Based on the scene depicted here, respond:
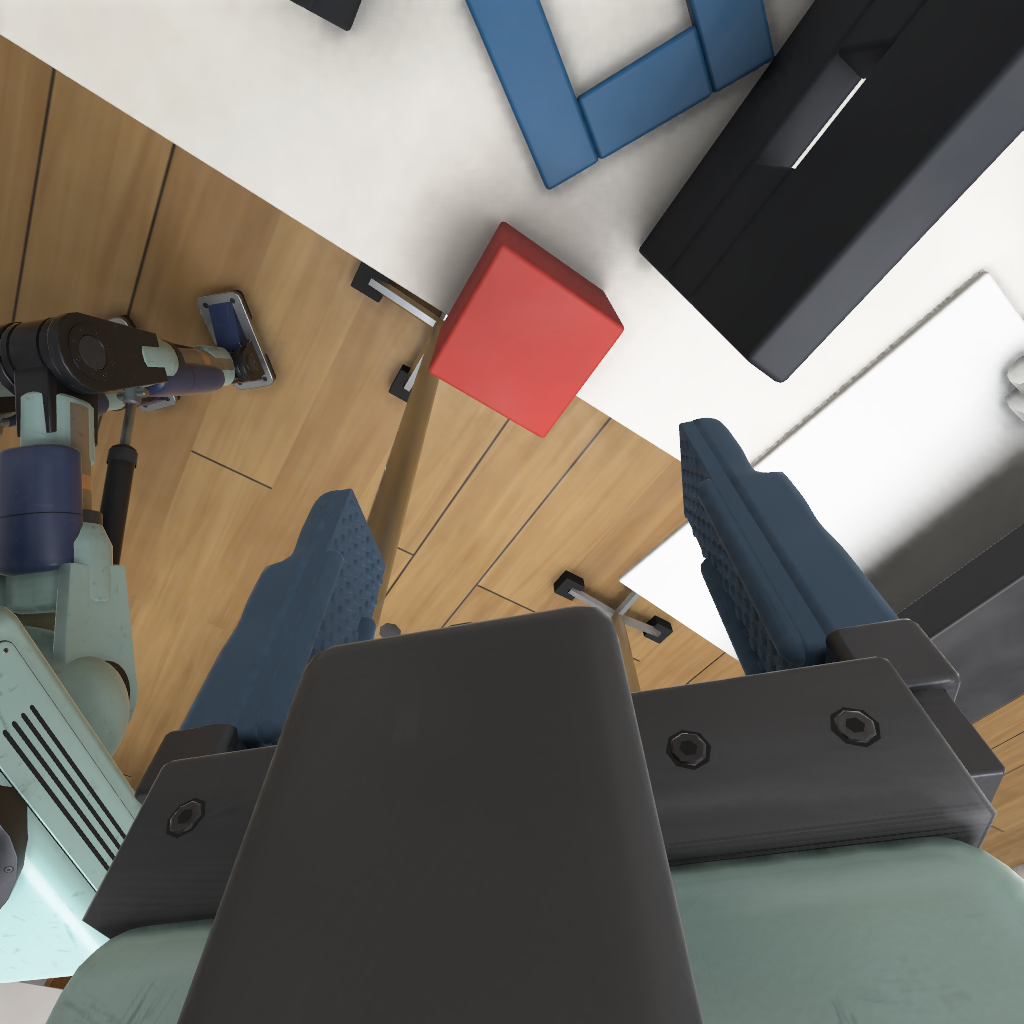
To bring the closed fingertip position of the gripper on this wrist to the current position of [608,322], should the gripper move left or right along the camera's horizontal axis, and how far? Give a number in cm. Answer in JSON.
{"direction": "right", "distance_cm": 3.6}

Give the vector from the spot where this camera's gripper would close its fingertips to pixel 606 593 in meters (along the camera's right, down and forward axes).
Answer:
(0.215, 0.191, 1.177)

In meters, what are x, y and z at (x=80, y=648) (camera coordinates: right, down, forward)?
(-0.403, 0.127, 0.541)

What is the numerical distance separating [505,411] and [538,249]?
0.246 ft

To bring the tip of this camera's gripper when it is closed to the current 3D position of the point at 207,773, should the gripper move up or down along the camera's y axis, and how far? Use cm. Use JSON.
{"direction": "down", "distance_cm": 3.8}

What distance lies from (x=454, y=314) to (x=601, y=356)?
0.222ft

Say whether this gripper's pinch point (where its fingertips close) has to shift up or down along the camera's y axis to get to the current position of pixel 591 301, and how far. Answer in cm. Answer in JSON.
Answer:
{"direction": "up", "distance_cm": 8.2}

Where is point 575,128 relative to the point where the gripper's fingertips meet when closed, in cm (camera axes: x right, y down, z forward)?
(2.4, -15.5, 8.2)

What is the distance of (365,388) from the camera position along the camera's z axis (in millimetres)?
1049

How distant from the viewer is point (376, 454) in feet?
3.69

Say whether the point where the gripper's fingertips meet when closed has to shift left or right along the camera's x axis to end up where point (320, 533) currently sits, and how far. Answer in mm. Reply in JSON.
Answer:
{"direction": "left", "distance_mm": 48}

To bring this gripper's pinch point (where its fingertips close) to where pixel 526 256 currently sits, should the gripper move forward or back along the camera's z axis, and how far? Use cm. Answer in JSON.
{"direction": "forward", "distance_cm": 6.7}

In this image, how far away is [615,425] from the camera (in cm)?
109.6

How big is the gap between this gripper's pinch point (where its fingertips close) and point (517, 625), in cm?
10.4

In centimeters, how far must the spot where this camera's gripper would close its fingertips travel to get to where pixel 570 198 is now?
17.4

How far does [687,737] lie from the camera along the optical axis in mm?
65

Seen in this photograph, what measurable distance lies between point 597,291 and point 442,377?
8.5cm

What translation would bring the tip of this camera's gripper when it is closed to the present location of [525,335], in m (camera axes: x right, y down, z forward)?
(0.003, -0.068, 0.078)

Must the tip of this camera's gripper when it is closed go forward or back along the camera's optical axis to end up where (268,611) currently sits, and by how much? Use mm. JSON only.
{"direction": "back", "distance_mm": 41}

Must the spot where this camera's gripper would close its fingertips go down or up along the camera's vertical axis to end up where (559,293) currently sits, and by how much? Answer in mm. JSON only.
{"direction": "up", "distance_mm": 82}
